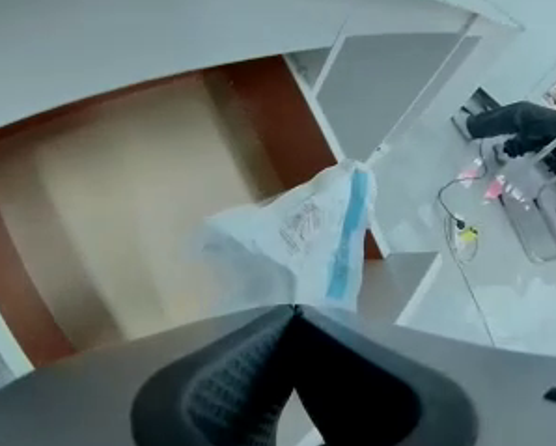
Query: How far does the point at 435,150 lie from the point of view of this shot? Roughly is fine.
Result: Measured from the camera, the point at 435,150 is 146 centimeters away.
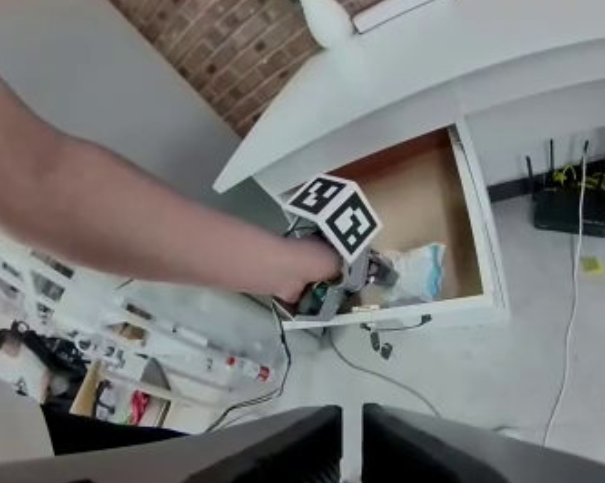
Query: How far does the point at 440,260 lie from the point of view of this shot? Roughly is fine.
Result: Measured from the camera, the point at 440,260 is 41 centimeters away.
